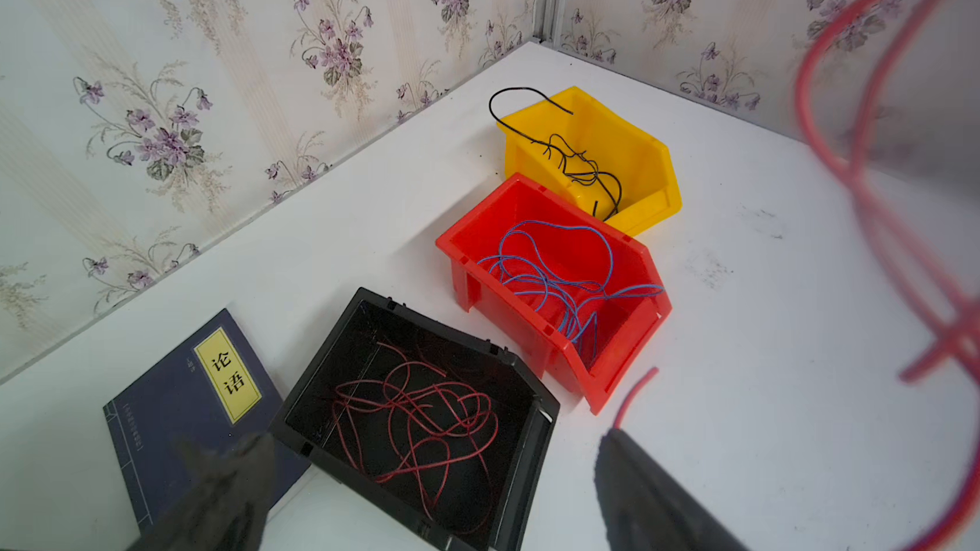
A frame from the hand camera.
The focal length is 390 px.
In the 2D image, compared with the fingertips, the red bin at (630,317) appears higher.
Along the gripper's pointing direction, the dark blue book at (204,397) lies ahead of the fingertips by 19 centimetres.
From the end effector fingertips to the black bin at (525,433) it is 22 centimetres.
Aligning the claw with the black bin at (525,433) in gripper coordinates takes 7 centimetres to the right and 16 centimetres down.
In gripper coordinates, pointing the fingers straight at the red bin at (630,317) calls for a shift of 17 centimetres to the right and 13 centimetres down.
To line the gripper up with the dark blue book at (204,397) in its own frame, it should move 21 centimetres to the left and 20 centimetres down.
